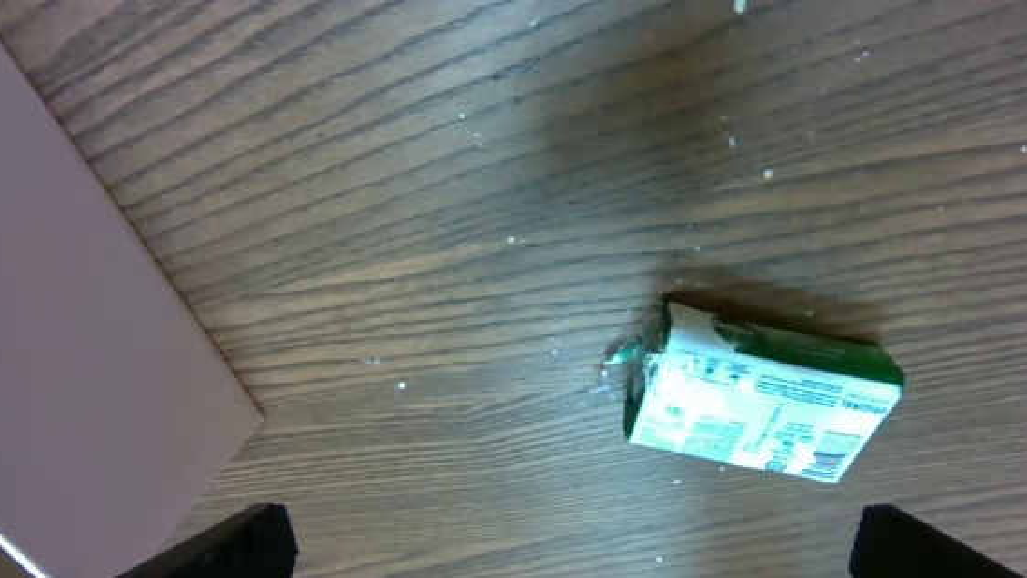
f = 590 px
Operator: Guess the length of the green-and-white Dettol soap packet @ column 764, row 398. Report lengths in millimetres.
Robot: Looks like 85 millimetres.
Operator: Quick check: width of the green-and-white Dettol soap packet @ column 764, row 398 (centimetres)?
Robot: Probably around 5.4 centimetres.
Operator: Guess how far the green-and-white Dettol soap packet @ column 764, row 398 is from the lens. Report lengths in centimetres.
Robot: The camera is 20.8 centimetres from the green-and-white Dettol soap packet @ column 764, row 398.
